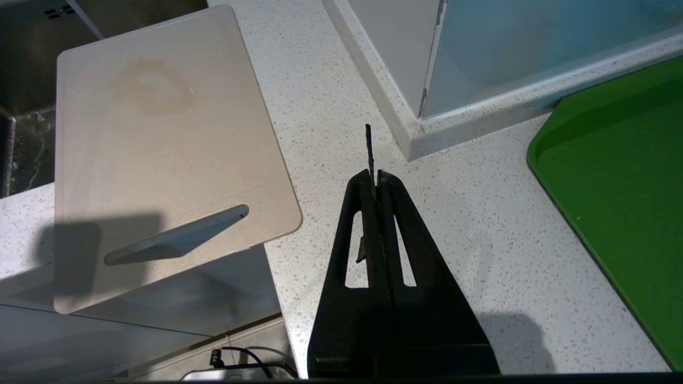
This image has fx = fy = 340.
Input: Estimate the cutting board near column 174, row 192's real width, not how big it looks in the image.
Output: 24.6 cm
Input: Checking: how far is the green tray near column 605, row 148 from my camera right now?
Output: 37.1 cm
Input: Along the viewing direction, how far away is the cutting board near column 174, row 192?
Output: 37.3 cm
